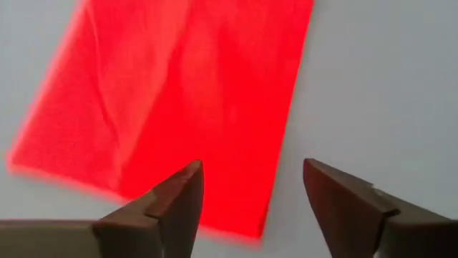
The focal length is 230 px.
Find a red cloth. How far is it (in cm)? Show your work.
Position in the image: (169, 83)
Edges: (51, 68), (286, 120)
Span in the image = √((286 − 51)² + (120 − 68)²) = 241 px
Real span ≈ 23.7 cm
Distance from the camera = focal length × real span ÷ span in the image = 230 × 23.7 ÷ 241 = 22.6 cm
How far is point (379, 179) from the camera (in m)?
0.191
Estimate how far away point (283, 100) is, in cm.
21.3
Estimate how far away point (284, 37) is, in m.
0.232
